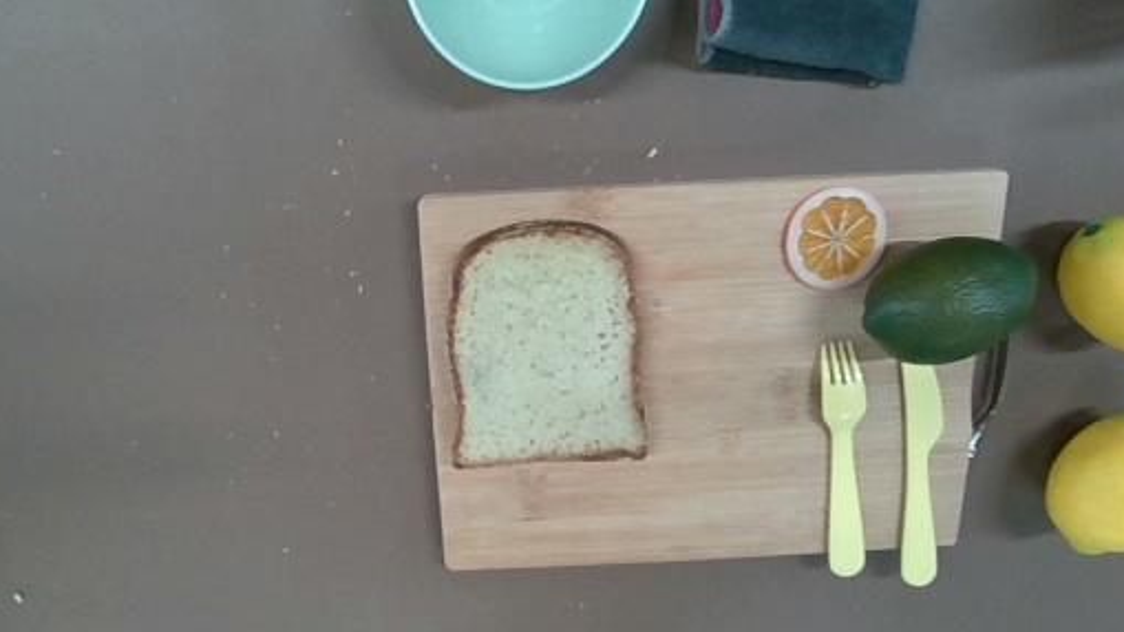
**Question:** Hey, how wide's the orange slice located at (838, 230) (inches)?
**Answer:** 2.2in

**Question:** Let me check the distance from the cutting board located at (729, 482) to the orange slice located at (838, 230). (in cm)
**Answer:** 16.5cm

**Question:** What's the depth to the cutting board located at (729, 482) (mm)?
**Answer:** 530mm

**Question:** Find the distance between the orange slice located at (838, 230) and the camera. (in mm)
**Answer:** 475mm

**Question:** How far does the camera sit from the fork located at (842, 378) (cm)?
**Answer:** 49.8cm

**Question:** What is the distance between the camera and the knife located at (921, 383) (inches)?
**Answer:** 19.8in

